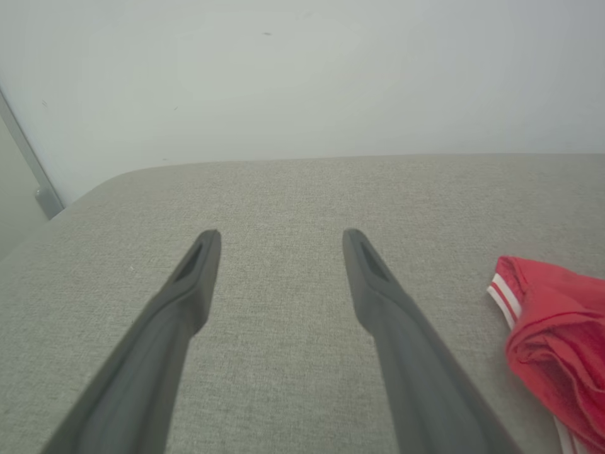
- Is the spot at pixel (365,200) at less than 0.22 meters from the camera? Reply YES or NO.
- NO.
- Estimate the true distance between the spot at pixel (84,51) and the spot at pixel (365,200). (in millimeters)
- About 641 millimeters.
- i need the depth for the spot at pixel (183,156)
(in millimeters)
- About 689 millimeters.
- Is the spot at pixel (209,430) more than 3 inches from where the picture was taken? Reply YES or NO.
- YES.
